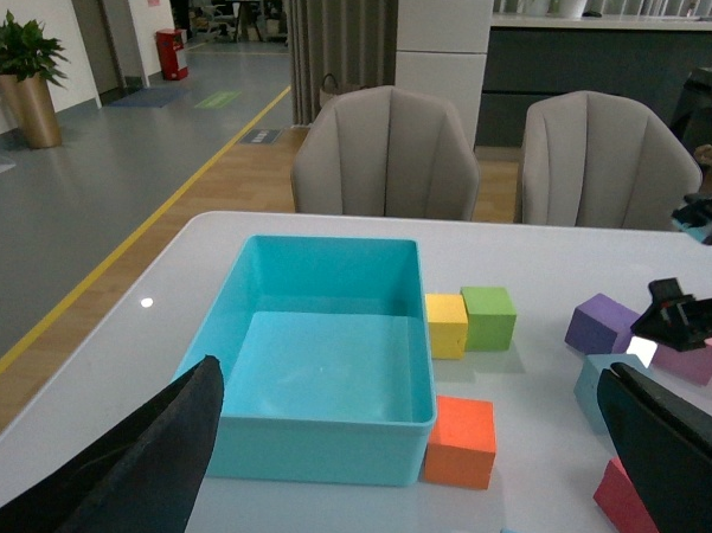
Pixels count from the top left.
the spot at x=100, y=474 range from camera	66 mm.
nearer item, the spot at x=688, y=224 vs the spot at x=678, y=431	The spot at x=678, y=431.
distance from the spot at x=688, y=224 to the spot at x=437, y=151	619 mm.
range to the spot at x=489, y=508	420 mm.
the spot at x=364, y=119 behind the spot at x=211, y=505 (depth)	593 mm.
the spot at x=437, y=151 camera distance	1021 mm.
